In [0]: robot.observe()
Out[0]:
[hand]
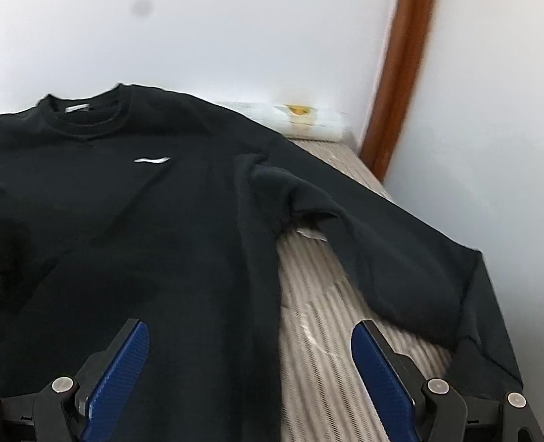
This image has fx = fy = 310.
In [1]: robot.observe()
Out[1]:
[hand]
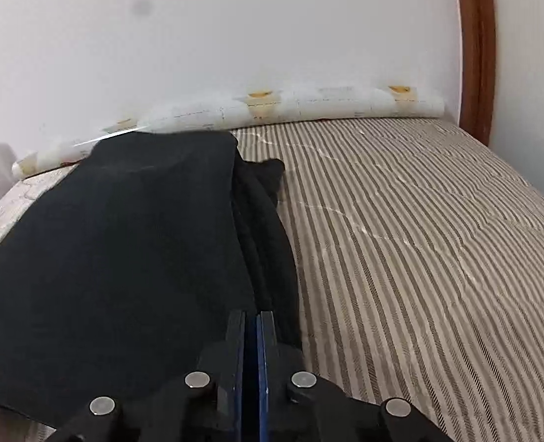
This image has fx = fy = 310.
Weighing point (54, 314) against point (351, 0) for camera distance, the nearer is point (54, 314).
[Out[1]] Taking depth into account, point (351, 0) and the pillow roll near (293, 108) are 0.216 m apart.
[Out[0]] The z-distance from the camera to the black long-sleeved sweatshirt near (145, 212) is 0.281 m.
